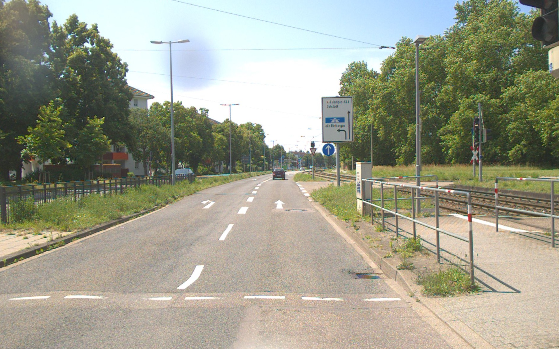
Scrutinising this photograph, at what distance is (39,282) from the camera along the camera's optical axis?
6.89 metres

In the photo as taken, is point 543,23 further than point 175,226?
No

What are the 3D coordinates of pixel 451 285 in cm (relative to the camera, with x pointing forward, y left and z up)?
(613, -208, -128)

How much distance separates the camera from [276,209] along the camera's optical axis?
58.6 ft

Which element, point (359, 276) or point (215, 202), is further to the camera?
point (215, 202)

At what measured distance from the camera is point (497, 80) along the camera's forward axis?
70740mm

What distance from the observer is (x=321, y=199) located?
19646mm

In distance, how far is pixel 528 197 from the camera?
2017cm

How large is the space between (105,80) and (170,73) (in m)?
29.0

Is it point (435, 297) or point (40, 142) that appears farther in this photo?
point (40, 142)

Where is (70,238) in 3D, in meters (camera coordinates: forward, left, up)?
(10.49, 4.30, -1.26)

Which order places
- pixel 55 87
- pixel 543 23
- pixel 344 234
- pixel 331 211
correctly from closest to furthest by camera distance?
pixel 543 23 → pixel 344 234 → pixel 331 211 → pixel 55 87

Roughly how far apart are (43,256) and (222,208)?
402 inches

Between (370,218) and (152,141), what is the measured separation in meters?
66.2

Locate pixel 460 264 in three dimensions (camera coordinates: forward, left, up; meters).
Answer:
(6.60, -2.36, -1.12)

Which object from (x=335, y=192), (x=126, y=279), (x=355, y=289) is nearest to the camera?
(x=355, y=289)

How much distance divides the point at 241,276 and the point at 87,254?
11.4 feet

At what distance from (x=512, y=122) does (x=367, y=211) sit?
2424 inches

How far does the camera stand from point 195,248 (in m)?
9.77

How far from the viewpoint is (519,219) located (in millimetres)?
11828

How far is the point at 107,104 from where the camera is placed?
5472cm

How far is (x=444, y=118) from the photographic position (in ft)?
259

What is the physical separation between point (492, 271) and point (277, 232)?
5.89 meters
